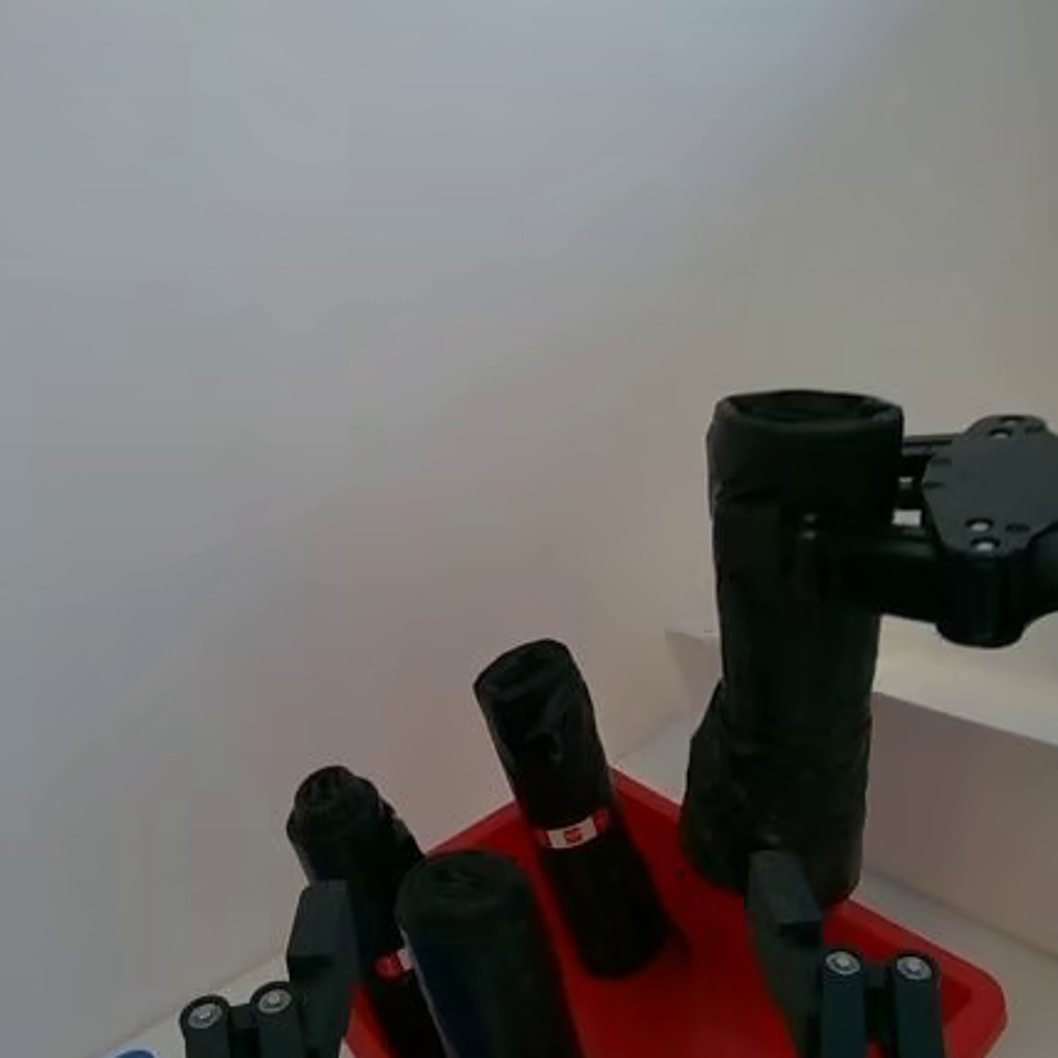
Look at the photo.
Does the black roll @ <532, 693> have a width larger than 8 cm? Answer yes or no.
no
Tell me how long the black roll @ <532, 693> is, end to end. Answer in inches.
6.2 in
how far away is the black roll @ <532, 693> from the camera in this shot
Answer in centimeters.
39.2 cm
